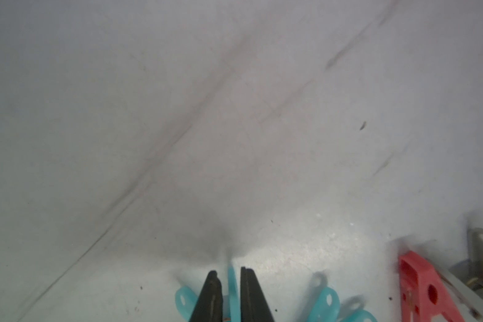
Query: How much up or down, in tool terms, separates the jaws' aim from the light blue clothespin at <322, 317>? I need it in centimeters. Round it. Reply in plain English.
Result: In end-effector coordinates, the vertical delta from the gripper's pointing axis to the light blue clothespin at <322, 317> is 3 cm down.
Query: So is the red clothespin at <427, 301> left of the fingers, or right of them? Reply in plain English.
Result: The side of the gripper that the red clothespin at <427, 301> is on is the right.
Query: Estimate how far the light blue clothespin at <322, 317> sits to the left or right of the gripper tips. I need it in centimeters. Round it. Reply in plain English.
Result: To be in line with the light blue clothespin at <322, 317>, the fingertips should slide 5 cm right.
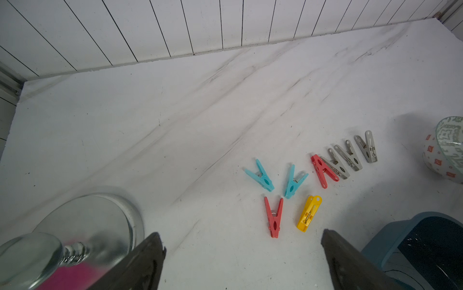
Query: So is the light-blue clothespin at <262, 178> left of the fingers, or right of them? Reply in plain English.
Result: The side of the gripper that the light-blue clothespin at <262, 178> is on is the right.
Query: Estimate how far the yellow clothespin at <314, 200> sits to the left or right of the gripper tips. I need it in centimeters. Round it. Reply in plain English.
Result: To be in line with the yellow clothespin at <314, 200>, the fingertips should slide 11 cm right.
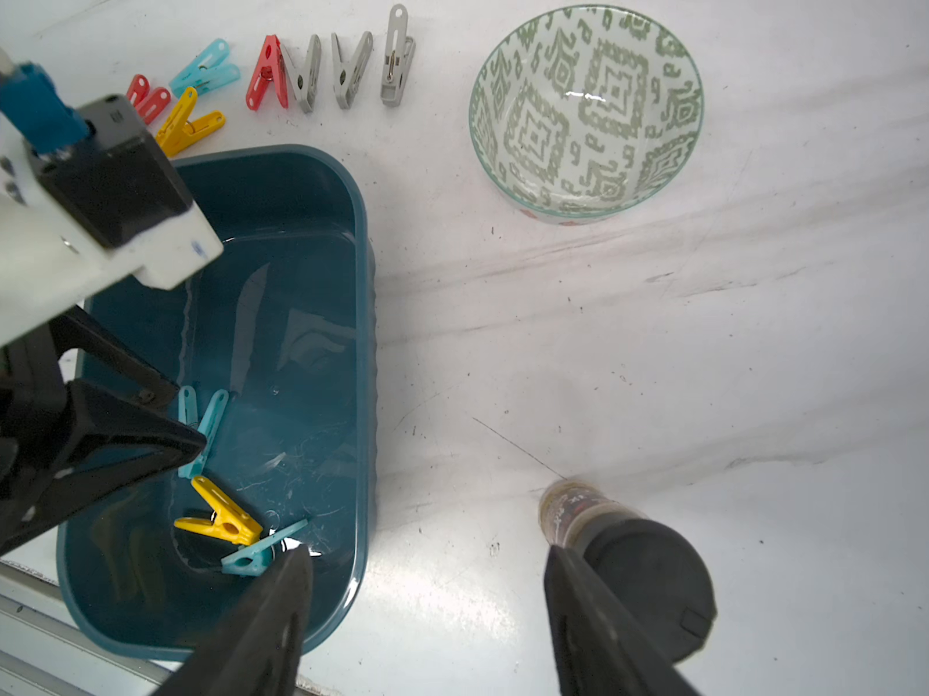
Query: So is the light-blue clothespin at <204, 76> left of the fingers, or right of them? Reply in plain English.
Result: The side of the gripper that the light-blue clothespin at <204, 76> is on is the left.
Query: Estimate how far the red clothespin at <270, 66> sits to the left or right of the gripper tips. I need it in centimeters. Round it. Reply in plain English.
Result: To be in line with the red clothespin at <270, 66>, the fingertips should slide 13 cm left.
